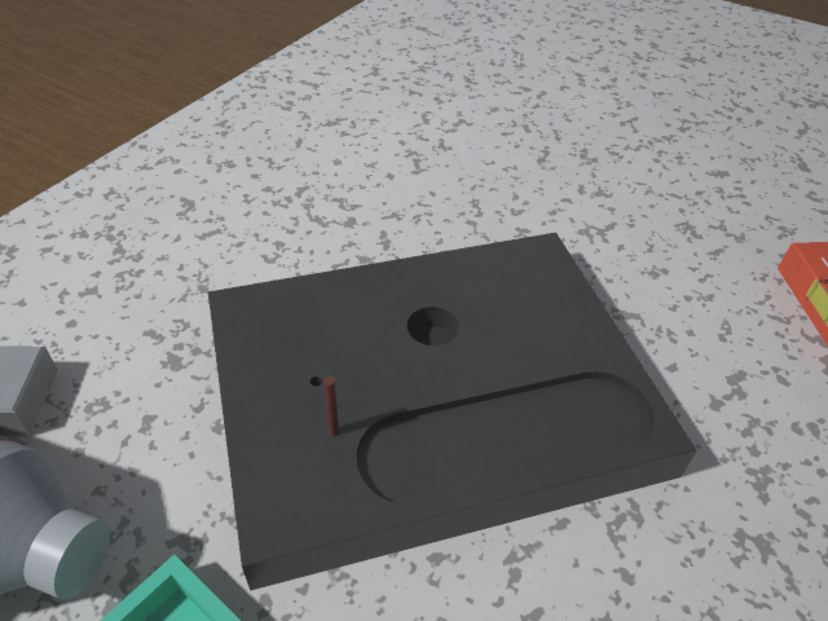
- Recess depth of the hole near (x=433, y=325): 1.5cm
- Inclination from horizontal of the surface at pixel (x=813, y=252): 0°
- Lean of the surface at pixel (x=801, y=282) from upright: 0°
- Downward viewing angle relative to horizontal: 47°
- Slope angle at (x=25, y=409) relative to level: 89°
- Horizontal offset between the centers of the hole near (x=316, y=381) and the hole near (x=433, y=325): 6.8cm
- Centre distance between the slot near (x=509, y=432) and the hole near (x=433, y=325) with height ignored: 7.2cm
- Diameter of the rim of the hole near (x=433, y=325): 2.7cm
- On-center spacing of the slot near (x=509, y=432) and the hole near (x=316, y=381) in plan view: 9.4cm
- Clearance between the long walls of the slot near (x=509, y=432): 4.6cm
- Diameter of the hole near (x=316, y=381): 0.6cm
